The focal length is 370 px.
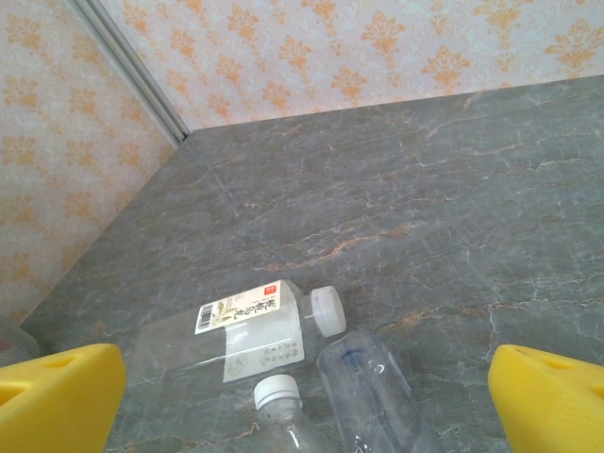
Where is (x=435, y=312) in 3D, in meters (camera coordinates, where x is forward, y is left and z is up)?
(0.299, -0.106, -0.073)

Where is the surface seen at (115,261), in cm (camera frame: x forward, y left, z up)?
(54.3, 28.1, -5.7)

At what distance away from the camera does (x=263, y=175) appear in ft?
1.80

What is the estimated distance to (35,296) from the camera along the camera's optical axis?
24.38 inches

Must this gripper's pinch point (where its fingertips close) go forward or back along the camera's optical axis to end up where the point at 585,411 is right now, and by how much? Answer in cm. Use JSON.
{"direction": "back", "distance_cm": 3.0}

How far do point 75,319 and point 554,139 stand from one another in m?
0.61

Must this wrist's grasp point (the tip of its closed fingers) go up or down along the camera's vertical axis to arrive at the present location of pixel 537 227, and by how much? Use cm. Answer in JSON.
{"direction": "up", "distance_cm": 3.1}

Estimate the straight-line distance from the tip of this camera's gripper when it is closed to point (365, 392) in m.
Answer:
0.17

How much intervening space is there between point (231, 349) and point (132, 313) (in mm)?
199

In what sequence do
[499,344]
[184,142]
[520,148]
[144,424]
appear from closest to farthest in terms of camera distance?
[499,344], [144,424], [520,148], [184,142]

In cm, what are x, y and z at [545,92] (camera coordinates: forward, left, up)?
(42.9, -28.2, 15.3)

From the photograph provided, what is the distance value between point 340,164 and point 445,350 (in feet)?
0.93

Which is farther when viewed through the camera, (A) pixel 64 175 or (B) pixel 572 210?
(A) pixel 64 175

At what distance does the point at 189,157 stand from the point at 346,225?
0.41 metres

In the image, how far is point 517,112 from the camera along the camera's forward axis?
1.393 ft

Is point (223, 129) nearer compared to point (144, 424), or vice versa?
point (144, 424)

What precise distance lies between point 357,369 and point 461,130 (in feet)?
1.06

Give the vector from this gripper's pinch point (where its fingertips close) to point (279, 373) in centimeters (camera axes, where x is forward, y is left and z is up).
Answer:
(22.4, 2.3, -9.4)

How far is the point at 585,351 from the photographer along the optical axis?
0.790 feet

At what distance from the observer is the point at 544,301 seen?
0.893 ft

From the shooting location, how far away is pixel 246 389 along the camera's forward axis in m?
0.32

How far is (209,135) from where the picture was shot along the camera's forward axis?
28.81 inches

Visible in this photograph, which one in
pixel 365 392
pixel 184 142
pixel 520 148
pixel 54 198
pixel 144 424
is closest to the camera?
pixel 365 392

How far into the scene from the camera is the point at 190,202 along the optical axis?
0.58 meters

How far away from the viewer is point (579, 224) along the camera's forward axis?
30.3cm

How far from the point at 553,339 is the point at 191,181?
542mm

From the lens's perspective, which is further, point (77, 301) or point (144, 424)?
point (77, 301)
